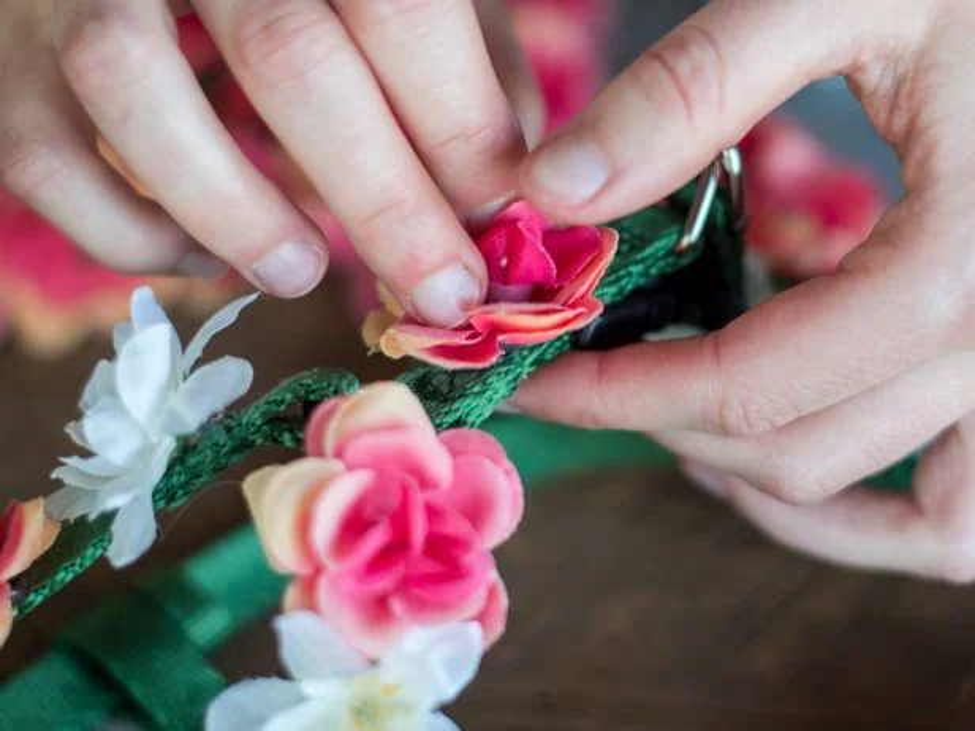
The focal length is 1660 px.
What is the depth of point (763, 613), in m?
0.345
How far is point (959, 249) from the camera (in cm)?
27.5
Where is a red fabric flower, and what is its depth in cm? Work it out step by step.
Location: (515, 295)
Opposite edges: (388, 355), (616, 238)
Span in the image = √((616 - 388)² + (355 - 238)²) = 256 px
Actual span ≈ 4.0 cm
Distance from the camera = focal length × actual span / span in the image = 1660 × 4.0 / 256 = 25.9 cm
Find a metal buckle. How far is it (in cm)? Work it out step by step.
Location: (708, 195)
Opposite edges: (684, 252), (739, 152)
Span in the image = √((739 - 684)² + (252 - 152)²) = 114 px
Actual span ≈ 2.0 cm
Distance from the camera = focal length × actual span / span in the image = 1660 × 2.0 / 114 = 29.1 cm
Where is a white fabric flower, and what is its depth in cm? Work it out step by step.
Location: (141, 420)
Opposite edges: (110, 559), (239, 299)
Span in the image = √((239 - 110)² + (559 - 299)²) = 290 px
Actual span ≈ 4.1 cm
Distance from the camera = focal length × actual span / span in the image = 1660 × 4.1 / 290 = 23.5 cm
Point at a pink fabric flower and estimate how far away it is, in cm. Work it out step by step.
Location: (390, 519)
Opposite edges: (257, 472), (504, 589)
Span in the image = √((504 - 257)² + (589 - 472)²) = 273 px
Actual span ≈ 3.6 cm
Distance from the camera = focal length × actual span / span in the image = 1660 × 3.6 / 273 = 21.9 cm
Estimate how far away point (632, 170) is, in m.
0.252
